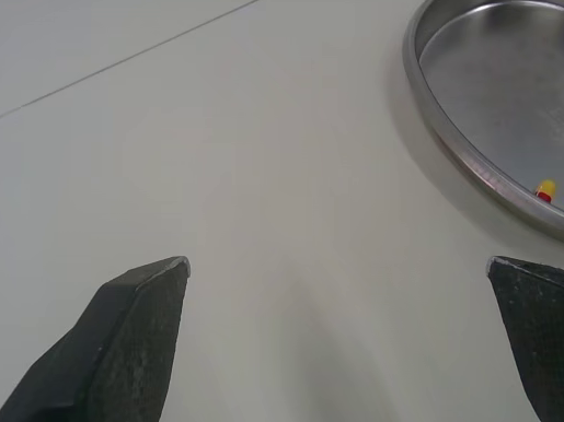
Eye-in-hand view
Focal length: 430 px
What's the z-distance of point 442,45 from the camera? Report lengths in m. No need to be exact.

Approx. 0.24 metres.

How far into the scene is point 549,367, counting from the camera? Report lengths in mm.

Approx. 74 millimetres.

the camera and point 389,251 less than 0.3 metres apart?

Yes.

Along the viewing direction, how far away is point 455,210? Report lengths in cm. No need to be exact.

Approx. 19 centimetres.

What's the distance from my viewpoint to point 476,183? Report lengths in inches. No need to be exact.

Approx. 7 inches.

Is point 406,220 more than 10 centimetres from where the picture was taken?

Yes.

